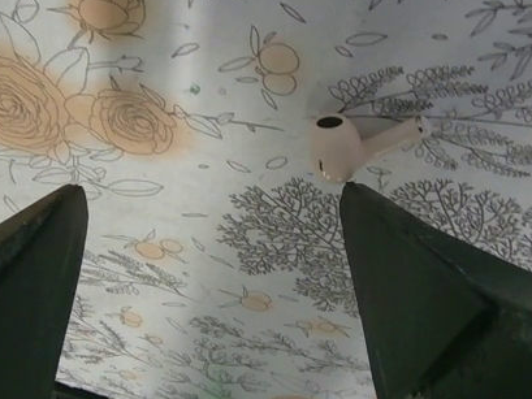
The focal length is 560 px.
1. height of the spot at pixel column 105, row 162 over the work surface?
0 cm.
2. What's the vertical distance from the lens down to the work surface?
11 cm.
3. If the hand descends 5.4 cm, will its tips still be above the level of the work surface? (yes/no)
No.
